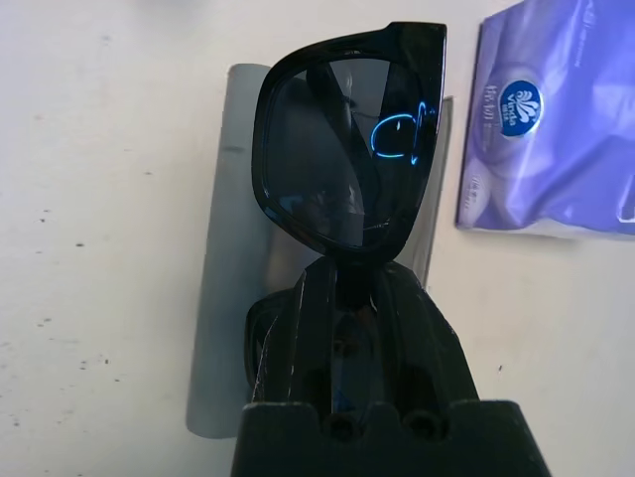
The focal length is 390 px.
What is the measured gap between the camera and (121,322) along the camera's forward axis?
0.160m

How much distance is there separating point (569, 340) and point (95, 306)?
0.309 m

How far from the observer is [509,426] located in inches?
2.39

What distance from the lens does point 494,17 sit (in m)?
0.208

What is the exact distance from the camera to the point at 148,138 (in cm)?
15.7

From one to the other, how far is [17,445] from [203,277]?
3.72 inches

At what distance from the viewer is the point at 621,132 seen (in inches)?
7.15

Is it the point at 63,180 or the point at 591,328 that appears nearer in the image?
the point at 63,180

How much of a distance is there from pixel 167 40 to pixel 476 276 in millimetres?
208

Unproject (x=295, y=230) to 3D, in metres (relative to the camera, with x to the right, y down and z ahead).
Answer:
(-0.006, -0.002, 0.116)

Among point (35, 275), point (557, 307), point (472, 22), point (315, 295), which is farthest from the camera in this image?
point (557, 307)

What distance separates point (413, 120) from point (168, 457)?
0.576 ft

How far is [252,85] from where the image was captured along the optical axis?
0.510ft

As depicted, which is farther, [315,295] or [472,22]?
[472,22]

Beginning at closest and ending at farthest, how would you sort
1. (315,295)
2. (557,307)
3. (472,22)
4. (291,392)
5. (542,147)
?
(291,392)
(315,295)
(542,147)
(472,22)
(557,307)

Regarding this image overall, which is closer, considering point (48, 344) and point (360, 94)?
point (360, 94)

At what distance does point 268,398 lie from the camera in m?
0.073

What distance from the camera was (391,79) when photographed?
0.099 m

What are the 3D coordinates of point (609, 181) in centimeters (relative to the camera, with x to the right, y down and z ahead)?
(13.8, -2.5, 18.1)

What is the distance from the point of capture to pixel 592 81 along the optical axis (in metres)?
0.179

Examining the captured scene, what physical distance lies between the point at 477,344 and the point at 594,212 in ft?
0.351

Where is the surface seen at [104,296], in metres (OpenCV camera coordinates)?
(-0.085, 0.025, 0.157)

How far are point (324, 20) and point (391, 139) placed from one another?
110 mm
